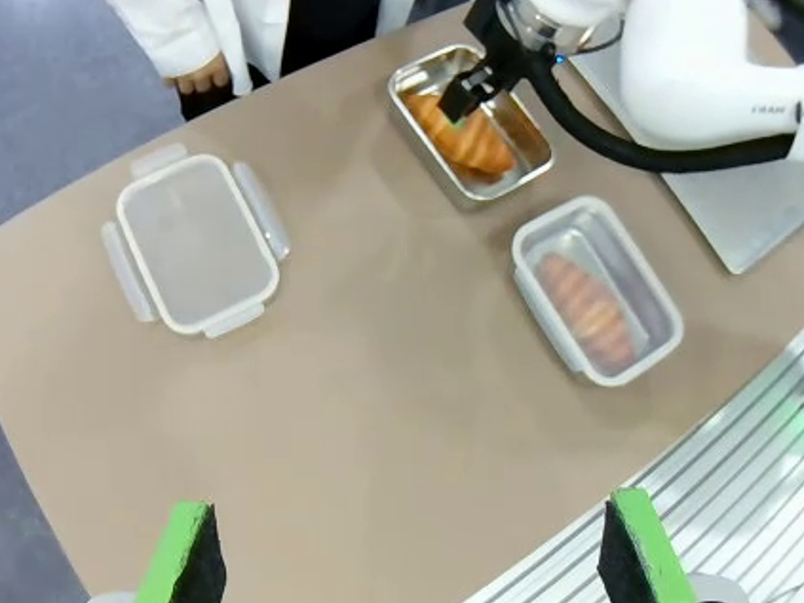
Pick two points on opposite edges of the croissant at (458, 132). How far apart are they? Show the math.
Real span ≈ 6.7 cm
Opposite edges: (437, 149), (484, 113)
Apparent span = √((484 − 437)² + (149 − 113)²) = 59 px
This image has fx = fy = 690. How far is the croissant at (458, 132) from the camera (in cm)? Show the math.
Distance from the camera = focal length × real span / apparent span = 690 × 6.7 / 59 = 78.4 cm
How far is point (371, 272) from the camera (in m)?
0.725
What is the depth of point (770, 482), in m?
0.882
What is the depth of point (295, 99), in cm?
76.9
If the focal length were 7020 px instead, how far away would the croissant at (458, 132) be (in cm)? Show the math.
Distance from the camera = focal length × real span / apparent span = 7020 × 6.7 / 59 = 797.2 cm
